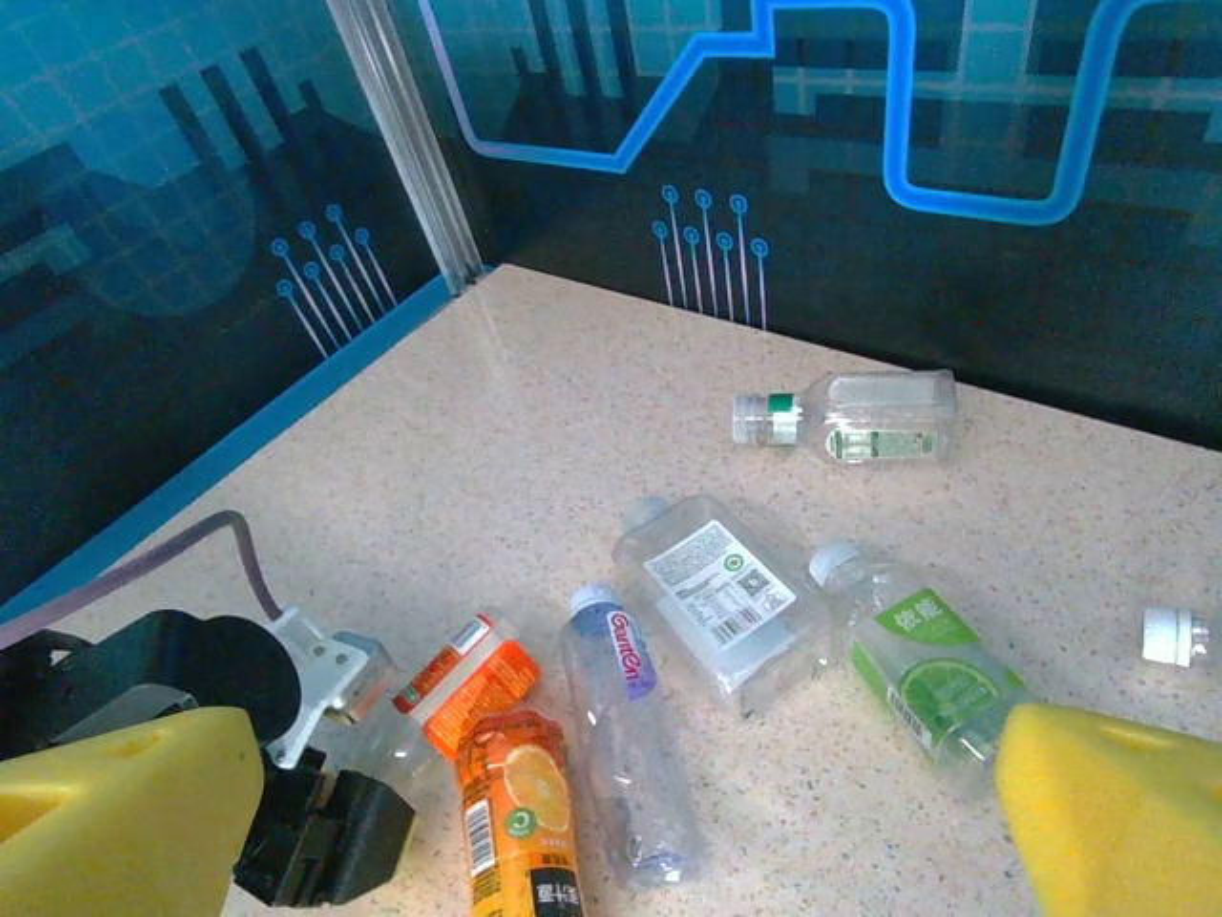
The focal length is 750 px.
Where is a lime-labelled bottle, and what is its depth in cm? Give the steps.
Position in the image: (913, 650)
Endpoints: (877, 692), (957, 615)
Apparent span = √((957 - 877)² + (692 - 615)²) = 111 px
Physical span ≈ 6.1 cm
Depth = focal length · physical span / apparent span = 750 · 6.1 / 111 = 41.2 cm
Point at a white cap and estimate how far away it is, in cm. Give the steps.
Position in the image: (837, 553)
Endpoints: (812, 575), (850, 543)
Apparent span = √((850 - 812)² + (575 - 543)²) = 50 px
Physical span ≈ 3.2 cm
Depth = focal length · physical span / apparent span = 750 · 3.2 / 50 = 48.0 cm
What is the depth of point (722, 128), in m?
0.611
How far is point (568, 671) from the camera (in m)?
0.462
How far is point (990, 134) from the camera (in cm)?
49.0
